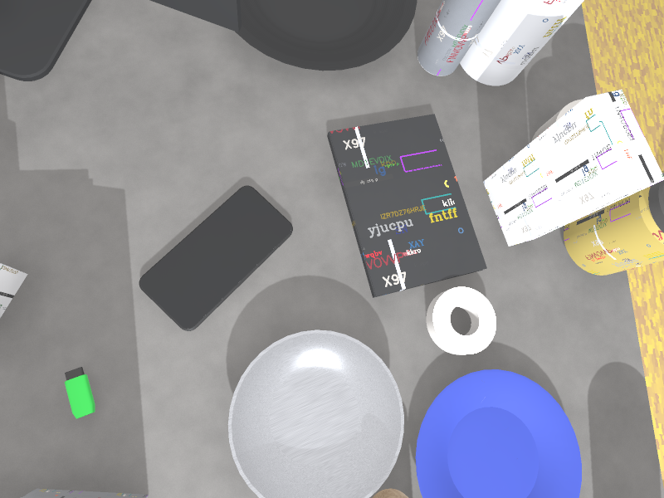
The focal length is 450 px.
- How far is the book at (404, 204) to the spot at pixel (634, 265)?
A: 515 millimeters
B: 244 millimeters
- B: 244 millimeters
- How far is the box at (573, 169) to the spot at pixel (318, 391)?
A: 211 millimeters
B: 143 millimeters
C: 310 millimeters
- C: 310 millimeters
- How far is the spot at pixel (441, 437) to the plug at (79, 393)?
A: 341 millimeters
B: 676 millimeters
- A: 341 millimeters
